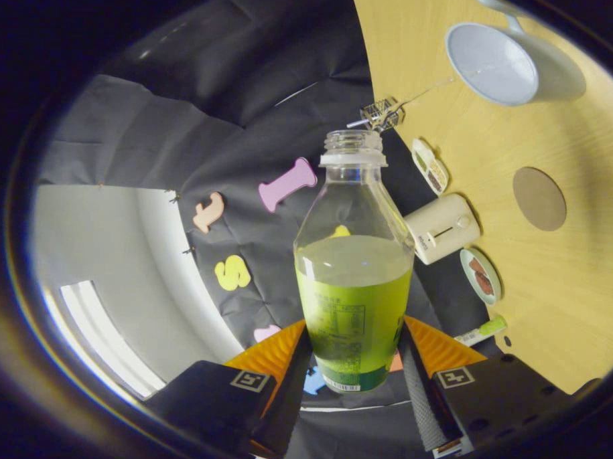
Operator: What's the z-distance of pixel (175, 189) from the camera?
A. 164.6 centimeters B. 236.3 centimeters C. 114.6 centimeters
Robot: C. 114.6 centimeters
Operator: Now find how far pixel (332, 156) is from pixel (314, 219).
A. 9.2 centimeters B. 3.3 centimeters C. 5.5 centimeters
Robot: B. 3.3 centimeters
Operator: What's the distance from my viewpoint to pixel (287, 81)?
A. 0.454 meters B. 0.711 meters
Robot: B. 0.711 meters
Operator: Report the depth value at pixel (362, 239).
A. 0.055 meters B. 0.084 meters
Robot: B. 0.084 meters
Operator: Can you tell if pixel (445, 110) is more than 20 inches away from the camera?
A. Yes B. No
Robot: B. No
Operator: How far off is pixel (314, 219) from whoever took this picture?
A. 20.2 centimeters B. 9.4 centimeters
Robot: B. 9.4 centimeters
